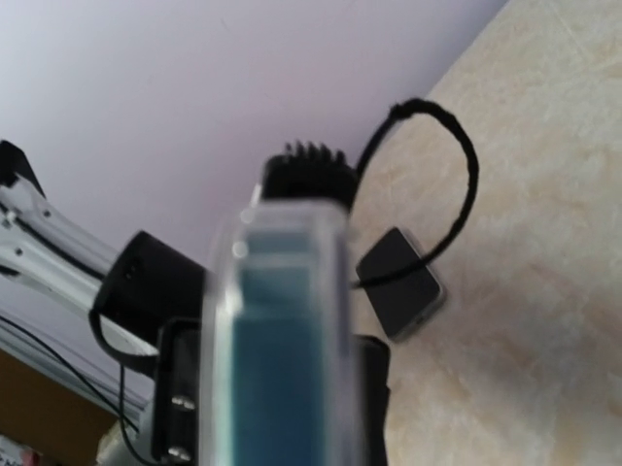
Prompt: Less than 290 millimetres from the camera: is that where the spot at <78, 129> is?
(a) Yes (b) No
Response: b

Prompt: Estimate the camera's range to the spot at <46, 310>.
(a) 1601 millimetres (b) 766 millimetres
Response: b

Prompt: Compute the depth of the spot at <507, 200> in camera coordinates.
(a) 1275 millimetres (b) 758 millimetres (c) 267 millimetres (d) 450 millimetres
Response: d

Prompt: Depth estimate for the spot at <479, 141>, please.
(a) 1542 millimetres (b) 327 millimetres (c) 549 millimetres (d) 920 millimetres
Response: c

Prompt: Depth reading at the spot at <14, 228>?
(a) 317 millimetres (b) 212 millimetres
Response: a

Prompt: If I'm looking through this camera, how far away is the spot at <155, 269>?
(a) 456 millimetres (b) 264 millimetres (c) 785 millimetres (d) 1352 millimetres
Response: b

Prompt: What is the depth value of the spot at <336, 78>?
(a) 1250 millimetres (b) 752 millimetres
Response: b

Prompt: how far is the spot at <14, 228> from the spot at <507, 200> in real life
(a) 201 millimetres (b) 418 millimetres (c) 290 millimetres (d) 139 millimetres
Response: b

